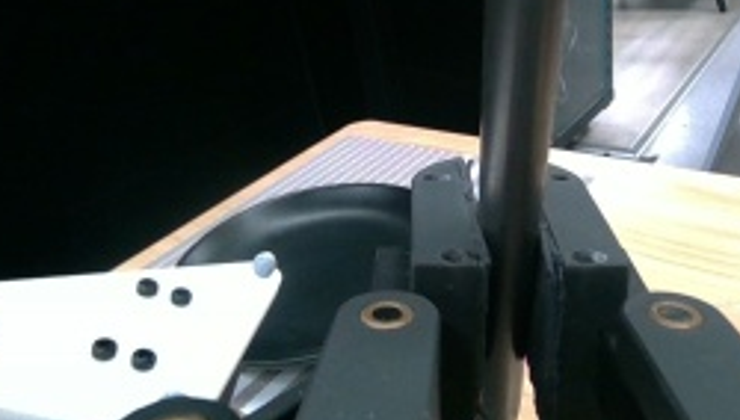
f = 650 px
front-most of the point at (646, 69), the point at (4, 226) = point at (4, 226)
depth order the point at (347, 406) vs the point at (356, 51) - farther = point at (356, 51)
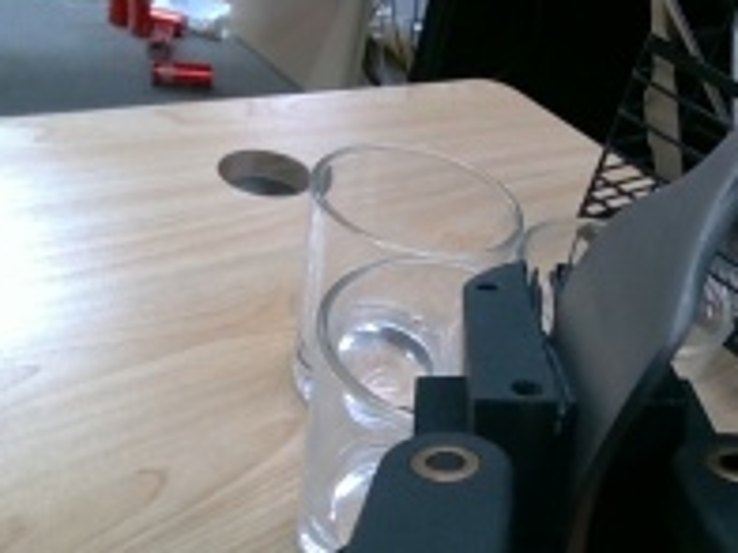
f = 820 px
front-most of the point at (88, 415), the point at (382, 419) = point at (382, 419)
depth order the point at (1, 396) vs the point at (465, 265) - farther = point at (1, 396)
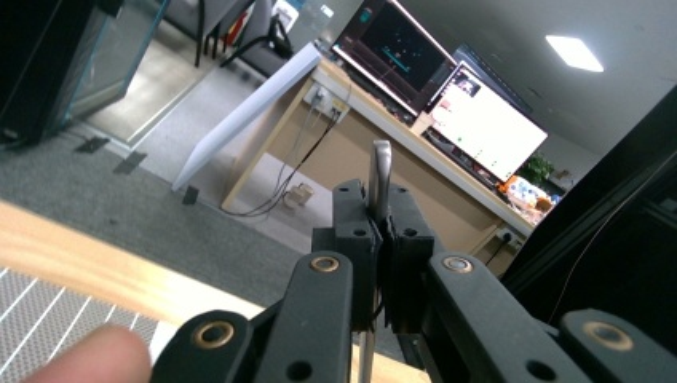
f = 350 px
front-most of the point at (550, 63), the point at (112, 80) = point at (112, 80)
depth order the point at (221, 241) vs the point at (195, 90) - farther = point at (195, 90)
